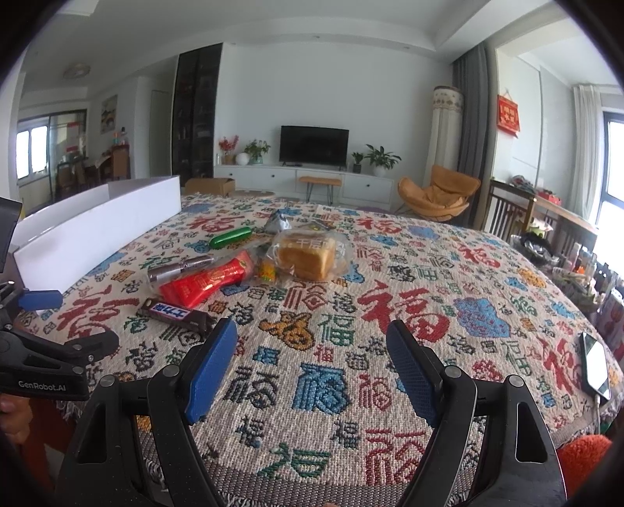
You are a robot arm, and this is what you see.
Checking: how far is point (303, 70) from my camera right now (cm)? 243.8 cm.
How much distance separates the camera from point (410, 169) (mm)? 2759 mm.
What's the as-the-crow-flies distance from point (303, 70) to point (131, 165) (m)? 3.232 m.
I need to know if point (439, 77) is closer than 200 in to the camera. Yes.
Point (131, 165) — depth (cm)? 314.6 cm.
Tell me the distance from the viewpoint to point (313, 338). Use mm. 235 mm.
